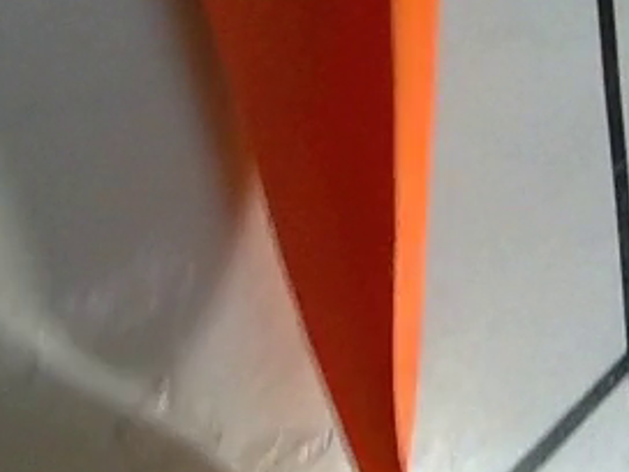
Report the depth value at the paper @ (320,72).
68 millimetres
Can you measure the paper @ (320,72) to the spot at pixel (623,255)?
73 millimetres
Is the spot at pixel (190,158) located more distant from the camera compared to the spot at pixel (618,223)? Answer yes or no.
no
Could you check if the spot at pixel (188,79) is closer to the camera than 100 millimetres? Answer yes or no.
yes
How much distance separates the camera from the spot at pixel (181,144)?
72 millimetres
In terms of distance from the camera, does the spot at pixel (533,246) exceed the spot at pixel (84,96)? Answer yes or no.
yes
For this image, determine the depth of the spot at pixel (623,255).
125 millimetres
